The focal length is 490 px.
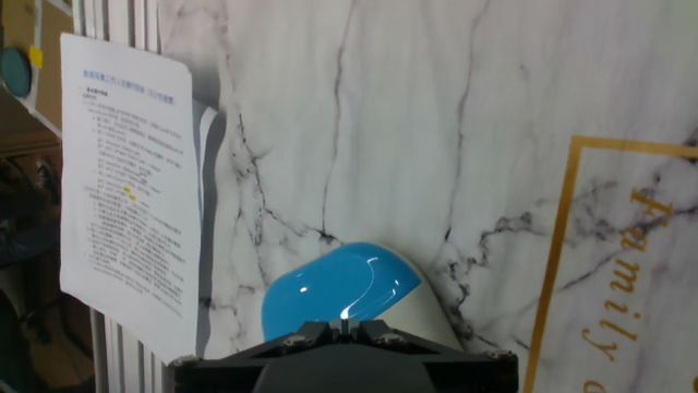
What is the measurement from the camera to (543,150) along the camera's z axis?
10.15 inches

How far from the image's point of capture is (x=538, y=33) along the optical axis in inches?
9.75

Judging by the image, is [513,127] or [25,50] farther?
[25,50]

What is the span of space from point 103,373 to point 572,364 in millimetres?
564

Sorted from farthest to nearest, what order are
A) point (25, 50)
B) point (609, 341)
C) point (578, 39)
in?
point (25, 50)
point (609, 341)
point (578, 39)

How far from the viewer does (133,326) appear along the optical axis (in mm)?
537

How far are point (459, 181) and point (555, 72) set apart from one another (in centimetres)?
7.8

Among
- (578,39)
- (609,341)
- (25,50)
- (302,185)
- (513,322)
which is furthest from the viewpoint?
(25,50)

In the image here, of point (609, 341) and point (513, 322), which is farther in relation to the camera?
point (513, 322)

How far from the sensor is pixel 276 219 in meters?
0.38

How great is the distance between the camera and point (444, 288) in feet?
1.02

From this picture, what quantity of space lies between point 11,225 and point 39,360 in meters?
1.10

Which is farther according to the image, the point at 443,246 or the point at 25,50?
the point at 25,50

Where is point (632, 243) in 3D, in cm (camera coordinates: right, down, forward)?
(13.8, 2.6, 24.4)

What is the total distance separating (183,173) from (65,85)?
0.608 feet

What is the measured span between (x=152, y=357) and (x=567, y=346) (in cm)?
44.0

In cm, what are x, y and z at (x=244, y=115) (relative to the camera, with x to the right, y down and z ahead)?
(-8.2, -5.8, 37.5)

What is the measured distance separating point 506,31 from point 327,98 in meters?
0.12

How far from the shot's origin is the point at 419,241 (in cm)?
31.3

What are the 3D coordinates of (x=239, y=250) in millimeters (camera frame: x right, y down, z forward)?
(-95, 49, 414)

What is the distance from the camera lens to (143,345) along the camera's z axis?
54.6 cm

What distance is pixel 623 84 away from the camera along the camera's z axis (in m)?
0.23

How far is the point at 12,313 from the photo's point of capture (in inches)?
76.94
